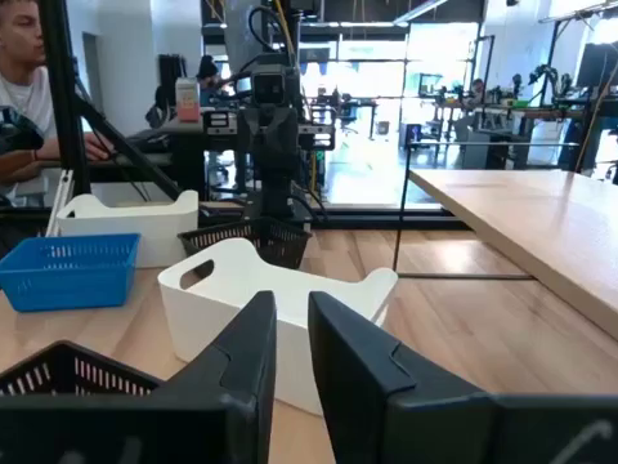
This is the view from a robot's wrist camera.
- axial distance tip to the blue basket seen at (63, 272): 32 centimeters.
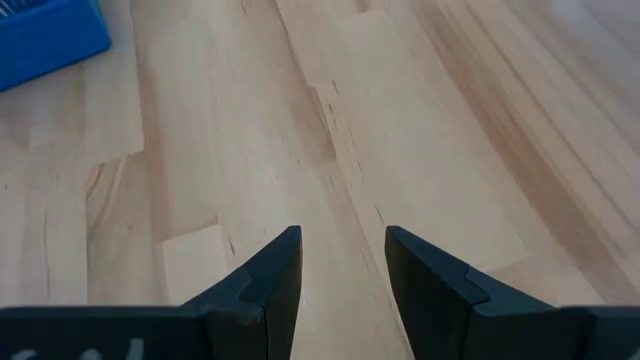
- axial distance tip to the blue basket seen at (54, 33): 19 centimeters.
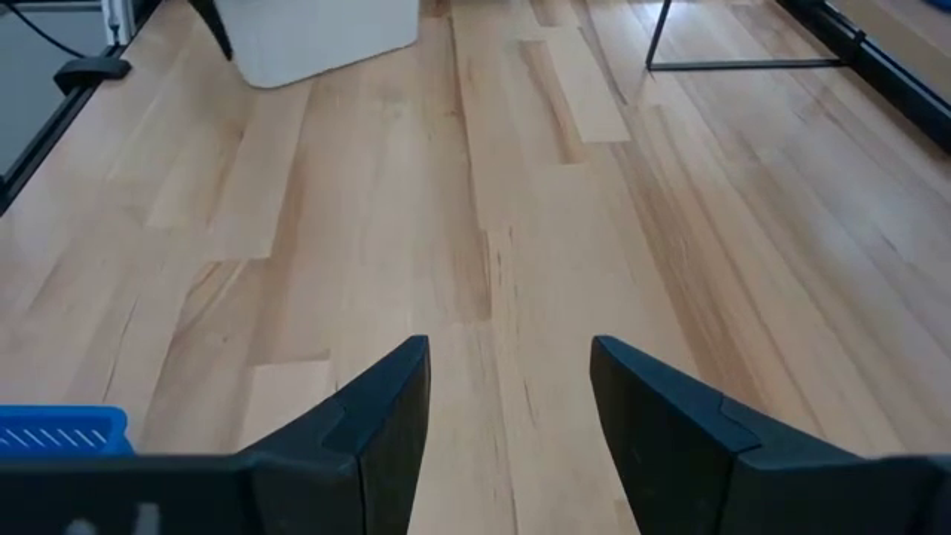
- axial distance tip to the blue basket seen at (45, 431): 6 centimeters.
